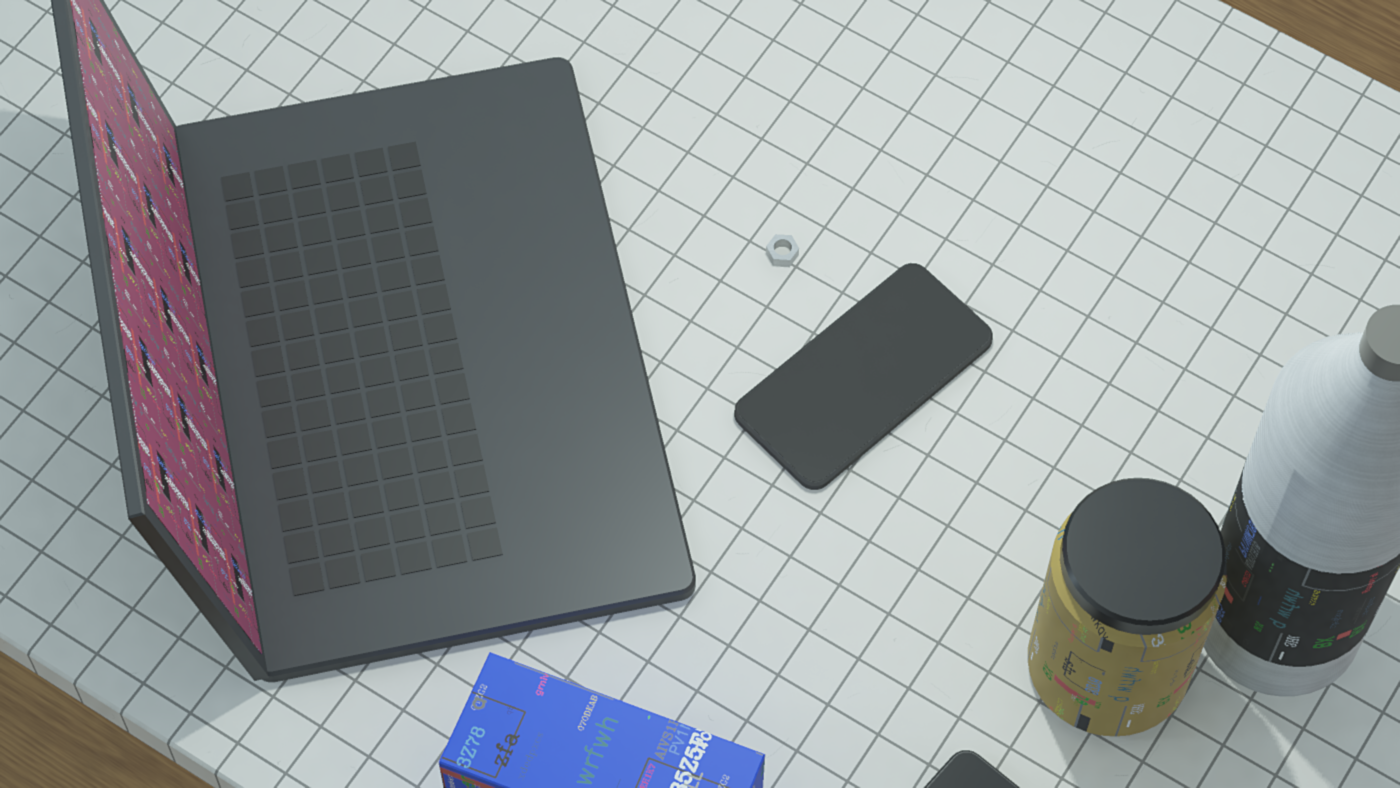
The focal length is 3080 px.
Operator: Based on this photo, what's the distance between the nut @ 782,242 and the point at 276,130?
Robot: My estimate is 0.29 metres.
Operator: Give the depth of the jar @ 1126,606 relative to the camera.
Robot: 1.47 metres or so.
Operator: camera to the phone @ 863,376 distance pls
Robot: Roughly 1.68 metres from the viewpoint.
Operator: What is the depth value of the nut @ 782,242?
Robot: Maybe 1.73 metres.
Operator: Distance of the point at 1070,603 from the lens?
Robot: About 1.49 metres from the camera.
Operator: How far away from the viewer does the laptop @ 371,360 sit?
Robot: The depth is 1.68 metres.
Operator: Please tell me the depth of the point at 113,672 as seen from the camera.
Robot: Depth: 1.61 metres.
